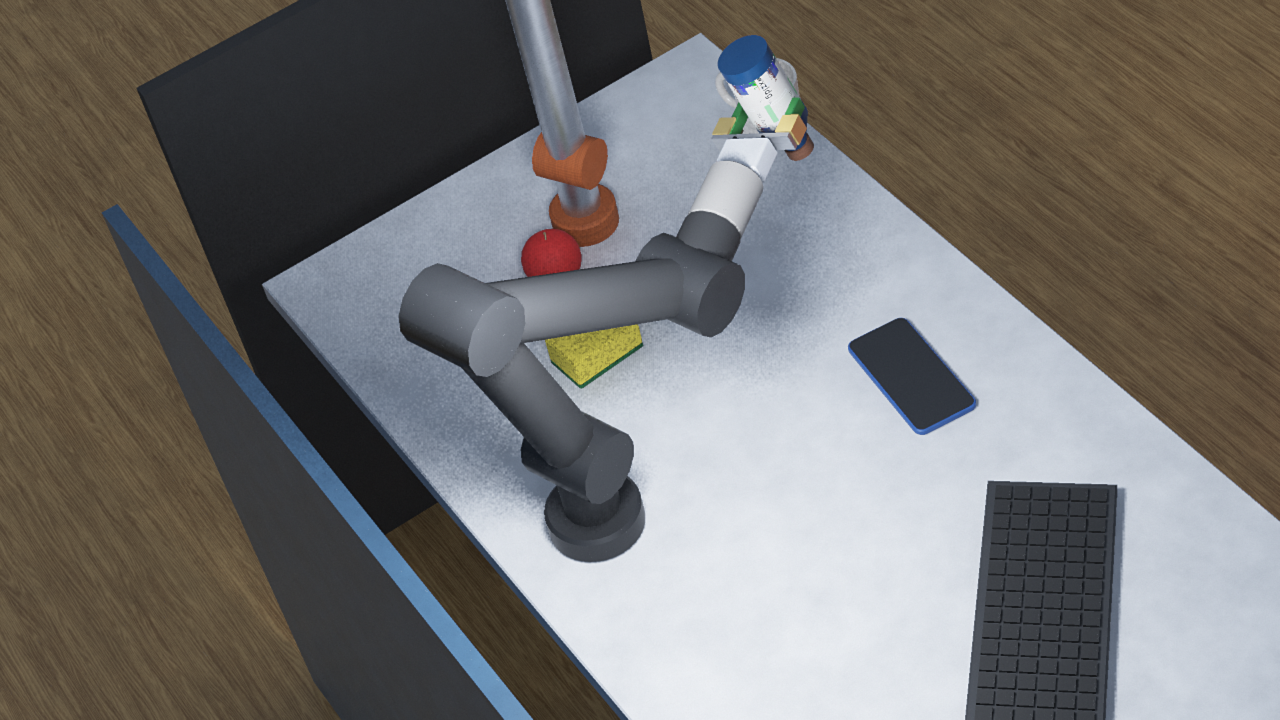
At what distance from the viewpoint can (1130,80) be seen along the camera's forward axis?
154.24 inches

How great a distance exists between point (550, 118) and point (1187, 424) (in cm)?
118.1

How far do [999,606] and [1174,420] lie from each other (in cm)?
112.7

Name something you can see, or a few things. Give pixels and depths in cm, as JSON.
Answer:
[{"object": "keyboard", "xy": [1043, 602], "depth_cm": 240.3}, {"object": "sponge", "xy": [593, 352], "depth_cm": 268.3}]

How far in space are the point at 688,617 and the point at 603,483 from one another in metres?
0.160

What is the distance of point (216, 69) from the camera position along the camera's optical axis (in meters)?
2.892

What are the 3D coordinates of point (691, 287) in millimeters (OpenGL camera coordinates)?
(49, 70, -2369)

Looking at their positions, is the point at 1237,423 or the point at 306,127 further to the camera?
the point at 1237,423

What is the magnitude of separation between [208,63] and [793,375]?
0.790m

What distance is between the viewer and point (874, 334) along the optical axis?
8.784 ft

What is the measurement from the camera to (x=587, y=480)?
8.001ft

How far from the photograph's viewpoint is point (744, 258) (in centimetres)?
279.6

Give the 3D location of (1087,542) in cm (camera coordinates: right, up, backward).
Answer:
(44.2, -18.0, -244.2)

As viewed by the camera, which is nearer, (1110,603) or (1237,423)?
(1110,603)

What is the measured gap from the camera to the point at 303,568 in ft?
9.297

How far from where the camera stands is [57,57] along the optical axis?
14.413 ft

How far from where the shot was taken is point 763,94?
2.488 m

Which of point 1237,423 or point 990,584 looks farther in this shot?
point 1237,423
